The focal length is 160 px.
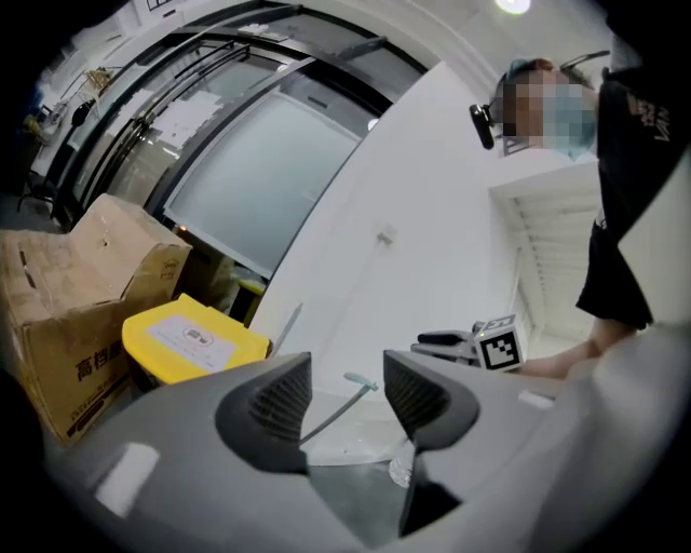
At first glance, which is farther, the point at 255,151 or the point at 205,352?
the point at 255,151

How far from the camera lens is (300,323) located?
67.1 centimetres

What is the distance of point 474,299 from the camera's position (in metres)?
1.150

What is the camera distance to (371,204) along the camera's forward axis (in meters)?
0.756

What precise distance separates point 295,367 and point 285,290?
0.577 meters

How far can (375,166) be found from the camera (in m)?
0.746

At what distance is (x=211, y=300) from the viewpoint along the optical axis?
3.402ft

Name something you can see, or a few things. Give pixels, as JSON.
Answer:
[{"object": "handle", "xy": [344, 406]}]

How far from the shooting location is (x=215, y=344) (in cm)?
34.9

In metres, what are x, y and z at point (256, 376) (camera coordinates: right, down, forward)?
(-0.047, 0.052, 0.069)

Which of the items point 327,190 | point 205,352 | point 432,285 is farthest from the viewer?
point 432,285

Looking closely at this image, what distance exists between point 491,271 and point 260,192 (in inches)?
78.74

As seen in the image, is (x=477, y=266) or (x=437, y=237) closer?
(x=437, y=237)

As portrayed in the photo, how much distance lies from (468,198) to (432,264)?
2.340ft

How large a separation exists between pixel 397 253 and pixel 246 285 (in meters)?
1.179

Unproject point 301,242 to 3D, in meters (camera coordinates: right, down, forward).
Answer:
(-0.185, -0.134, 0.638)

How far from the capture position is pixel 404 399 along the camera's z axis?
0.283ft

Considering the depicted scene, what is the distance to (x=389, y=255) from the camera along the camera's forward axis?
2.652ft
